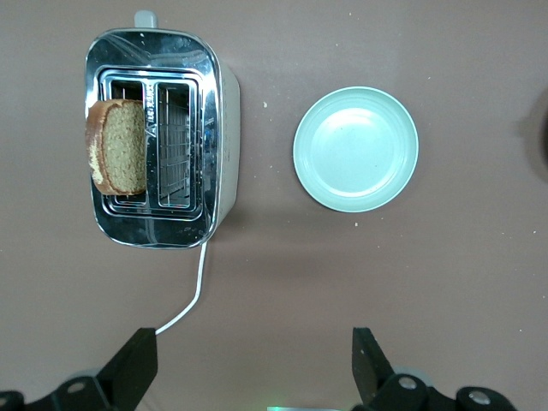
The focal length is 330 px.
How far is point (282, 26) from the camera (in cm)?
51.1
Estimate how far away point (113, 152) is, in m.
0.35
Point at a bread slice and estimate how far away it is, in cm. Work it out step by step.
Pixel: (115, 124)
Endpoints: (114, 99), (116, 194)
Apparent size = √((116 - 114)² + (194 - 99)²) = 95 px
Actual size ≈ 10.0 cm
Depth = focal length · actual size / apparent size = 330 · 10.0 / 95 = 34.7 cm
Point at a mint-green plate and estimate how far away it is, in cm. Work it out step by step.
Pixel: (356, 140)
Endpoints: (356, 86), (356, 211)
Apparent size = 211 - 86 = 125 px
Actual size ≈ 19.8 cm
Depth = focal length · actual size / apparent size = 330 · 19.8 / 125 = 52.3 cm
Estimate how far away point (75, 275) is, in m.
0.61
